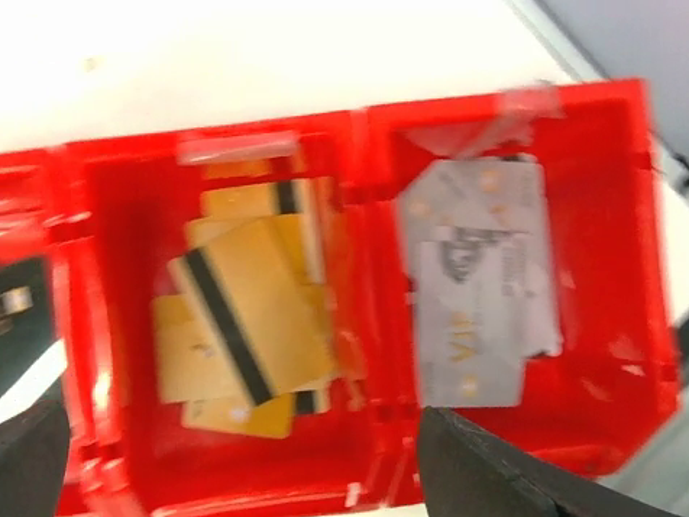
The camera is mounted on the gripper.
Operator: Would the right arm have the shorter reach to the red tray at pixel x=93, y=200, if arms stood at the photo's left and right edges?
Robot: no
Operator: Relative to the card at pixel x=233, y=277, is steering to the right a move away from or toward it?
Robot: away from
